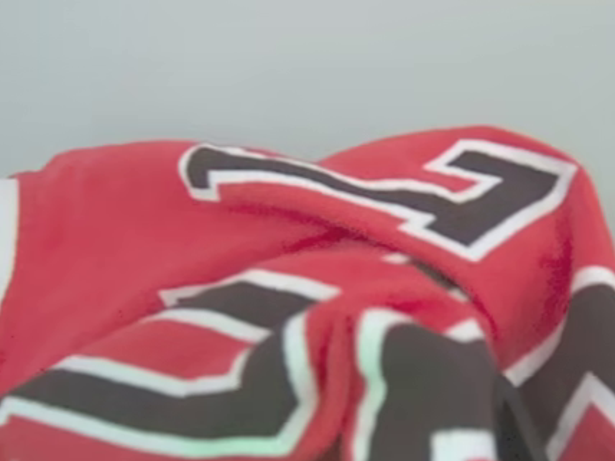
Estimate how far from the lens the surface at (461, 59) is.
Answer: 38 cm
How far into the scene is the surface at (193, 73), counting from the camera?
Answer: 46 cm
Given the surface at (493, 56) and the surface at (105, 59), return the one closer to the camera.
Answer: The surface at (493, 56)
How far is the surface at (598, 45) from where the picture was taken?
Answer: 35 cm
